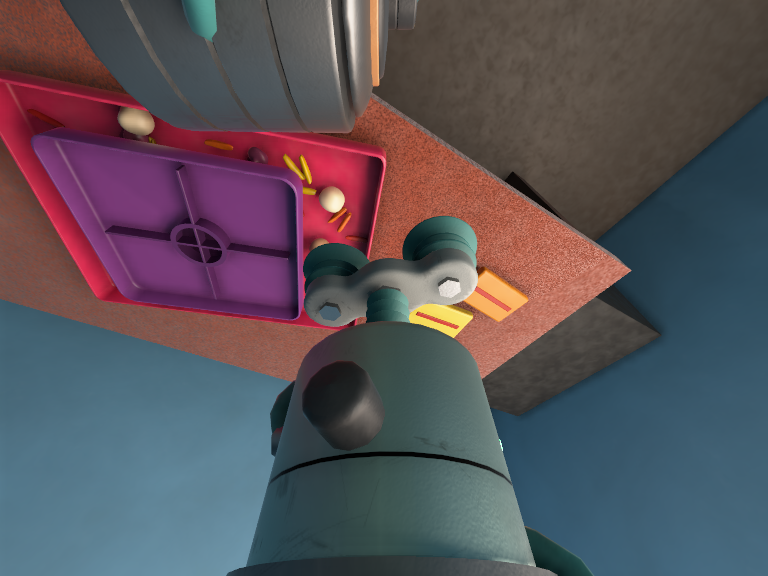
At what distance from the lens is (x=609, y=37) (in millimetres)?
992

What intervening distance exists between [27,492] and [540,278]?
154.9cm

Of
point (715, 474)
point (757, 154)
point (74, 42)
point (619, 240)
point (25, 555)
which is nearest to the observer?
point (74, 42)

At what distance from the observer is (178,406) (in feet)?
3.730

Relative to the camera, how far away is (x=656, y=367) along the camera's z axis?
1.079 metres

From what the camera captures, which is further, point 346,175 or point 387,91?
point 387,91

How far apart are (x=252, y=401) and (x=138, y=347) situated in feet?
1.686

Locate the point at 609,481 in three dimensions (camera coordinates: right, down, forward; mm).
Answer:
(834, 716, 1072)

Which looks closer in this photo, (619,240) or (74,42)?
(74,42)

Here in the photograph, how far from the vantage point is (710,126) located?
1.166 m

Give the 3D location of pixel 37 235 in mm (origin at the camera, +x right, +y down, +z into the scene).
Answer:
(-822, -125, 688)

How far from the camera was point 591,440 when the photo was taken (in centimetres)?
117.3

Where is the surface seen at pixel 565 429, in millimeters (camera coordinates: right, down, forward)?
(799, 623, 1277)

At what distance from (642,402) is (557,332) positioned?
1.315 ft

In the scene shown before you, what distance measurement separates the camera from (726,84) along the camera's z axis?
1077 mm

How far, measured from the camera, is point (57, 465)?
2.891ft

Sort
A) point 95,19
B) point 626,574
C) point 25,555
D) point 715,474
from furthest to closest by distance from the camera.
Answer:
1. point 626,574
2. point 715,474
3. point 25,555
4. point 95,19

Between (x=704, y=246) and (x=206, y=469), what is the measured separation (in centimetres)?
202.1

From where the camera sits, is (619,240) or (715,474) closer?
(715,474)

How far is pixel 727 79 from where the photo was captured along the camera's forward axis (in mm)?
1068

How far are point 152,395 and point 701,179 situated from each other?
92.68 inches

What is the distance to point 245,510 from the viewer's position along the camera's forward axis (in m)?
1.027

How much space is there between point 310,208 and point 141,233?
350 mm
